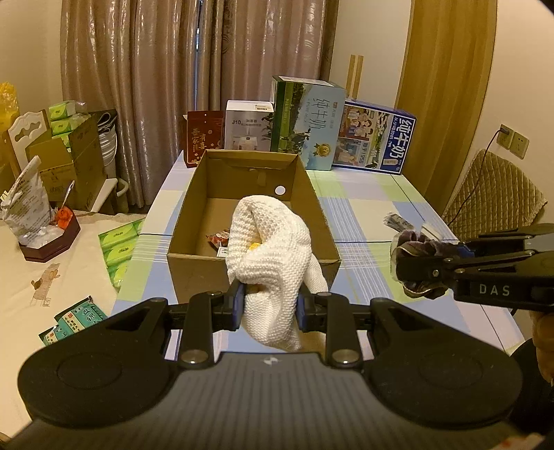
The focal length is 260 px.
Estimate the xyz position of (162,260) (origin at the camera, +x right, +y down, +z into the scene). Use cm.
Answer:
(-20.1, 7.7, 44.7)

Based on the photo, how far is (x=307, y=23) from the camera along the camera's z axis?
4.104 ft

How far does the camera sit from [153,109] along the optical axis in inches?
57.32

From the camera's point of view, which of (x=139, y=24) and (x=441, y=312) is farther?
(x=139, y=24)

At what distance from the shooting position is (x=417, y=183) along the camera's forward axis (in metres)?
1.026

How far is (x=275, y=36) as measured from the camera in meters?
1.262

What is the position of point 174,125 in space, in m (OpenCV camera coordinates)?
(-0.630, -0.617, 1.539)

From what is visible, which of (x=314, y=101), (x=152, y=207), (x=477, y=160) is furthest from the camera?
(x=477, y=160)

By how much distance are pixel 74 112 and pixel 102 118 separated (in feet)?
0.722

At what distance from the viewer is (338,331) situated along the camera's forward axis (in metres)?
0.073

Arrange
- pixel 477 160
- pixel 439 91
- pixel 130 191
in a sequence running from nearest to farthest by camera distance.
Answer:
pixel 439 91 < pixel 477 160 < pixel 130 191

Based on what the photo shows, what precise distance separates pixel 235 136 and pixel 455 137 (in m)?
0.966

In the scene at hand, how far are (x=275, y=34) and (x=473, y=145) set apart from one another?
1245 mm

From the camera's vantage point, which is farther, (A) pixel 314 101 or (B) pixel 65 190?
(B) pixel 65 190

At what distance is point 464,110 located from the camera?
823 mm

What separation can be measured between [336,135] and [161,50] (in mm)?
1281

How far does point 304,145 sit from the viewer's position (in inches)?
29.59

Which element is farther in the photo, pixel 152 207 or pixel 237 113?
pixel 237 113

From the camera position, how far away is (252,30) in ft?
4.103

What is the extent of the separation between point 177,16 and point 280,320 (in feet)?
5.471

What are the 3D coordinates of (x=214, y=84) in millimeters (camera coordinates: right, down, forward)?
(-345, -822, 1405)

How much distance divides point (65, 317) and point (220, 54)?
1513 millimetres

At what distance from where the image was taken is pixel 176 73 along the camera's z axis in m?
1.334
